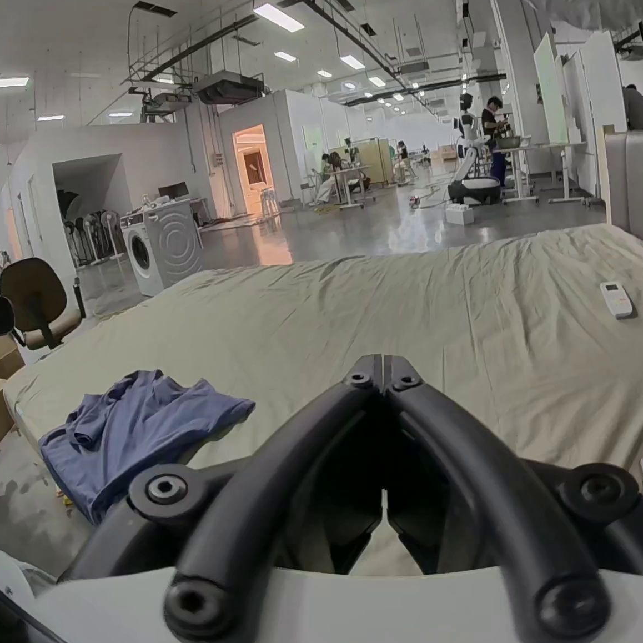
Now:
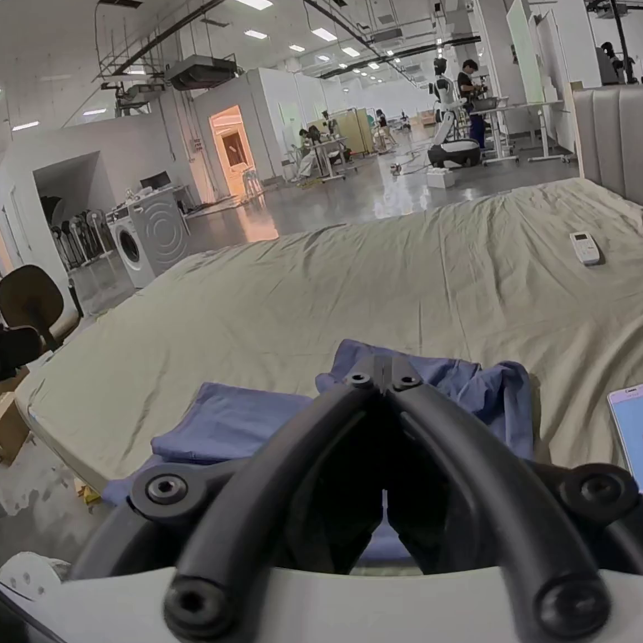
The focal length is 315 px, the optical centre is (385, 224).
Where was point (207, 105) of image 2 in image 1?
[232, 122]
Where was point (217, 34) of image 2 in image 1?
[247, 52]
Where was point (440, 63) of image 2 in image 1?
[466, 98]
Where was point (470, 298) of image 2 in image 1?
[497, 348]
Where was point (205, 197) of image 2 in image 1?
[221, 212]
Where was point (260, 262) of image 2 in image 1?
[273, 288]
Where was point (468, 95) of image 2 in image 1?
[492, 133]
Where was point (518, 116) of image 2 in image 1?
[540, 156]
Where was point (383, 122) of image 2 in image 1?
[404, 154]
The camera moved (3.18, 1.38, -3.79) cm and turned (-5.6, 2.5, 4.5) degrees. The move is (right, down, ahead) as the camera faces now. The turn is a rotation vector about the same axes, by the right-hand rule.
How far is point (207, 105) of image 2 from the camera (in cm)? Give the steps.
Match in image 1: (232, 122)
Lens distortion: too large to triangulate
Estimated depth ≈ 686.1 cm
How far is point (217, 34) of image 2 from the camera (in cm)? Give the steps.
Match in image 1: (247, 52)
Lens distortion: too large to triangulate
Estimated depth ≈ 615.9 cm
